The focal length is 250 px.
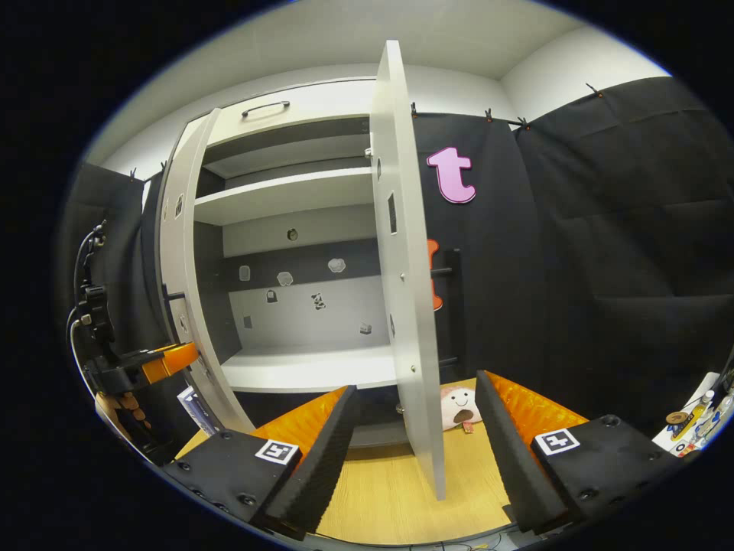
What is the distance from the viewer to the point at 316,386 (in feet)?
1.508

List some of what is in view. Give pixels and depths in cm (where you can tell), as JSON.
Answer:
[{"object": "smiling plush toy", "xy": [459, 405], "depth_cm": 61.8}, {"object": "wooden floor", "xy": [378, 497]}]

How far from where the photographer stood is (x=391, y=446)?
534 mm

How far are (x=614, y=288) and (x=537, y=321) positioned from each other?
0.391m

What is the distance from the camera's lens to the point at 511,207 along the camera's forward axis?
0.841 m

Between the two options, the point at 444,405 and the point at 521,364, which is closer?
the point at 444,405

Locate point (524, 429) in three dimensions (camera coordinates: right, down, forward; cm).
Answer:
(6.2, 7.4, 6.6)

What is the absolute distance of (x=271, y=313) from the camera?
2.385 feet

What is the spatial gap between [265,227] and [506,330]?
0.992 metres

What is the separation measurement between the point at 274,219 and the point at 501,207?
0.845m

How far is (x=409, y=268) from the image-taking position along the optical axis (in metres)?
0.175

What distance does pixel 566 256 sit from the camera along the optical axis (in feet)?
2.468

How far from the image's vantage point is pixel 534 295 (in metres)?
0.851

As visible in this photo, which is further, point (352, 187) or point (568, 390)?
point (568, 390)

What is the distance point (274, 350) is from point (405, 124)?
74.2 cm

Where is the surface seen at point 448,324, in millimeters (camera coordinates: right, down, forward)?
(299, 209, 850)

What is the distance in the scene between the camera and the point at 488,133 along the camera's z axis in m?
0.835

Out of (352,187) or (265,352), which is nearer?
(352,187)
